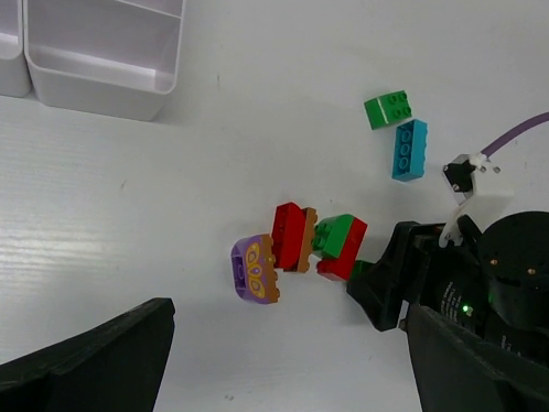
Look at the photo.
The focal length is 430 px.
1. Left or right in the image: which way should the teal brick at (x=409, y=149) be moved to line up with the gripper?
left
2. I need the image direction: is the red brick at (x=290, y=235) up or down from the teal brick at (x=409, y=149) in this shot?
down
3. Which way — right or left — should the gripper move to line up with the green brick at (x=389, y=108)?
right
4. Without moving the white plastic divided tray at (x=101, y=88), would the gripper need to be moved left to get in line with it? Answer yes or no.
Yes.
